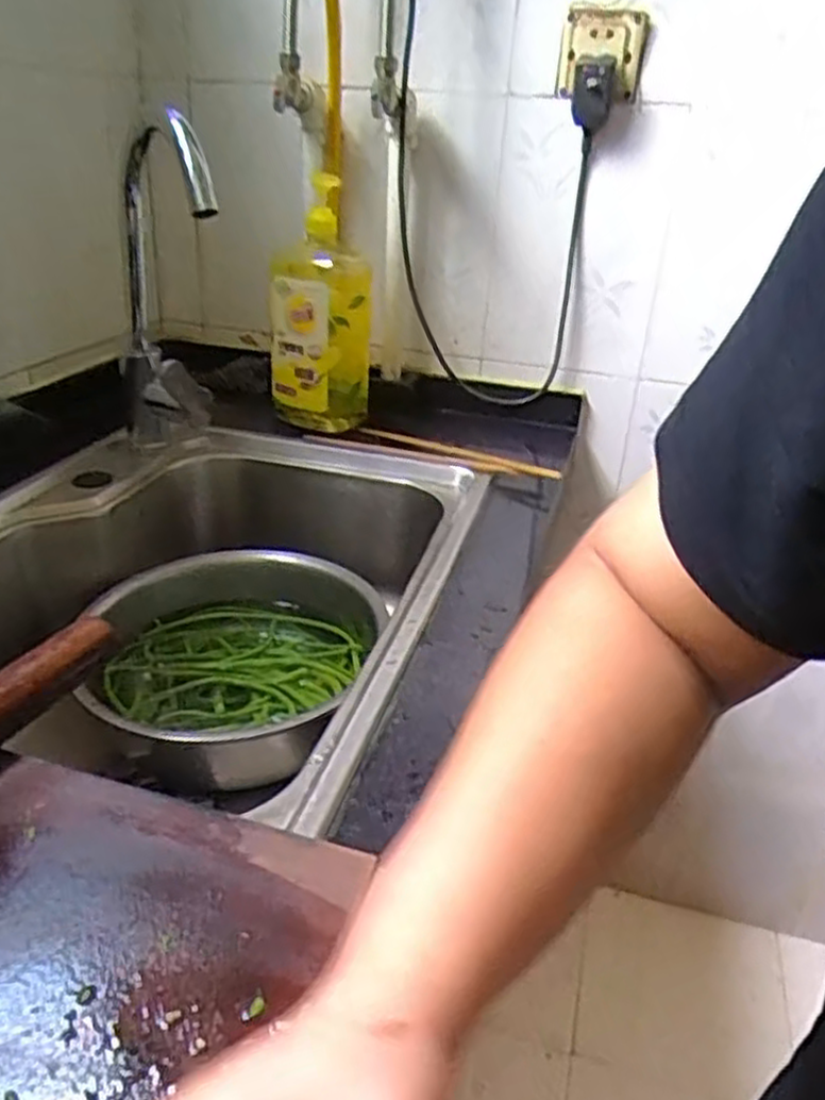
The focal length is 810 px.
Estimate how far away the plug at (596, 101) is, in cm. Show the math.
Edges: (596, 57), (588, 136)
Physical size ≈ 8.4 cm
Size in the image = √((596 - 588)² + (136 - 57)²) = 79 px
Depth = focal length · physical size / size in the image = 810 · 8.4 / 79 = 86.1 cm
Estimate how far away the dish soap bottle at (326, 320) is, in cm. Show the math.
Edges: (319, 172), (319, 433)
Physical size ≈ 30.0 cm
Size in the image = 433 - 172 = 261 px
Depth = focal length · physical size / size in the image = 810 · 30.0 / 261 = 93.1 cm
